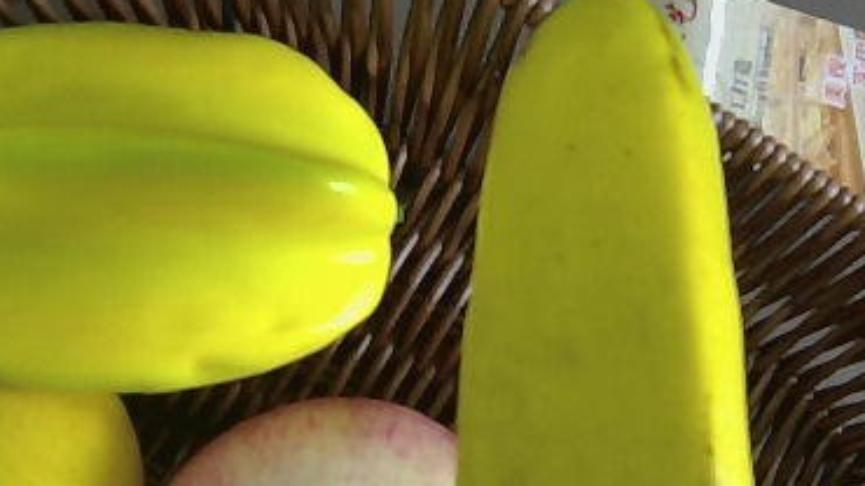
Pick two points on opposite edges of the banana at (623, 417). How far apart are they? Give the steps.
True span ~ 3.0 cm
Edge pixels: (460, 421), (748, 414)
Apparent span = sqrt((748 - 460)**2 + (421 - 414)**2) = 288 px
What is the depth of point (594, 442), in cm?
10.6
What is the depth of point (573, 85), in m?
0.123
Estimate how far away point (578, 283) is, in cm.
11.2
